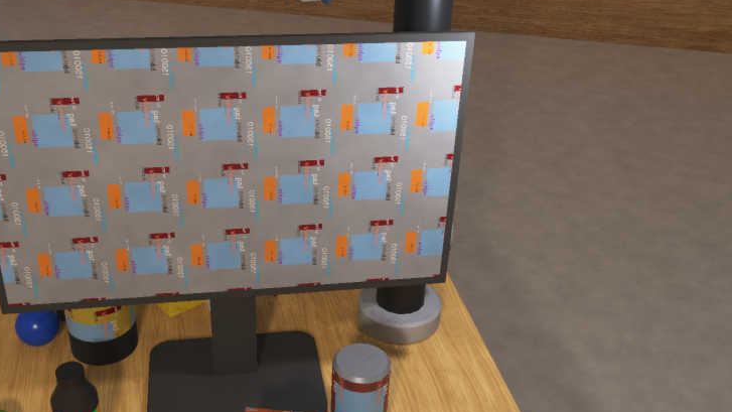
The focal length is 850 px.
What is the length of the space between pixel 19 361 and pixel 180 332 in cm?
21.0

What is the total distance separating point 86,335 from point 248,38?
1.541 ft

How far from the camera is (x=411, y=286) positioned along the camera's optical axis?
1.15 metres

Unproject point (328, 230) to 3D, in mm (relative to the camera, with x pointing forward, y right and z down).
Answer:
(988, -43, 28)

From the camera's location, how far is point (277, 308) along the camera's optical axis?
48.21 inches

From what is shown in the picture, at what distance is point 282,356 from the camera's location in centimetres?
112.4

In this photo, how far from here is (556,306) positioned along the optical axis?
7.888ft

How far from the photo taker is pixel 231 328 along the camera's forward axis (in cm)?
105.0

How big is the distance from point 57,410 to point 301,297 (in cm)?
41.9

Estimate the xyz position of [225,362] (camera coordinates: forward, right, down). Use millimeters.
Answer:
(1075, -179, 198)

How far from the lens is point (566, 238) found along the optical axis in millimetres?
2713

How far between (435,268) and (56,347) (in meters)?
0.52

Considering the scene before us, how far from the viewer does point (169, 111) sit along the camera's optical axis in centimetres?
87.5

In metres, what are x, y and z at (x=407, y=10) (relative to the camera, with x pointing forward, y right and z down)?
(0.963, 0.047, -0.222)

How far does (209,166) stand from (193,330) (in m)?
0.34

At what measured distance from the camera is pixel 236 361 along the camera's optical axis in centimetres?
107.8

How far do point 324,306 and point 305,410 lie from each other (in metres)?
0.22

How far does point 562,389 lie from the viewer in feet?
6.95
